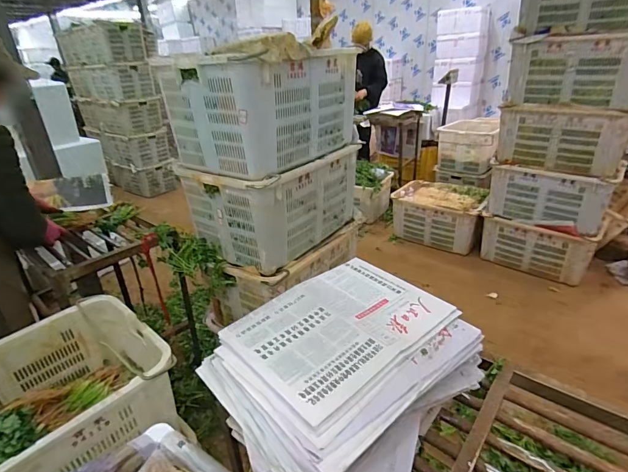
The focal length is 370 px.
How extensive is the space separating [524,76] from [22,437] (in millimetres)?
2820

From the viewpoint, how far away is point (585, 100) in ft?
6.97

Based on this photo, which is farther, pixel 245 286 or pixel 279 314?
pixel 245 286

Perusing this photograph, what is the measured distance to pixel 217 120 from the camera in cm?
113.9

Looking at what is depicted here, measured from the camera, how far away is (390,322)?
0.72 m

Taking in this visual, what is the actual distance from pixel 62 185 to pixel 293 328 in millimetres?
1525

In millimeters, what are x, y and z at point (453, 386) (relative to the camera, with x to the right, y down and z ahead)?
(251, 271, 673)

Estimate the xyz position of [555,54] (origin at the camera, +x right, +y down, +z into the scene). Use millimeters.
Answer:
(1382, -1039, 2143)

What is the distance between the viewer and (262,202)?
3.878ft

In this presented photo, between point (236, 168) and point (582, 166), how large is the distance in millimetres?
2172

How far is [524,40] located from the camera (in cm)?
219.9

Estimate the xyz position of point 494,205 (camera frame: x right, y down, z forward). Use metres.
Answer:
(1.281, -0.218, 2.650)

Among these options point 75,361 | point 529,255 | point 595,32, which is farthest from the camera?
point 529,255

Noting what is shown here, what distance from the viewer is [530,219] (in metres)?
2.54

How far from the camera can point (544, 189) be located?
2437 mm

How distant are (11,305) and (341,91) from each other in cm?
129.5

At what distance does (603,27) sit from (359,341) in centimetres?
235.1

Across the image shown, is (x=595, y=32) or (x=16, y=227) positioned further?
(x=595, y=32)

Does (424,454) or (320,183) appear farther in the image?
(320,183)

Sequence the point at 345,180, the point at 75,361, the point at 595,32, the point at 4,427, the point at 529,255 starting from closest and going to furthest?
the point at 4,427
the point at 75,361
the point at 345,180
the point at 595,32
the point at 529,255

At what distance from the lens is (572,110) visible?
2189 mm

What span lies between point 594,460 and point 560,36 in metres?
2.29

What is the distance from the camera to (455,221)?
9.174ft
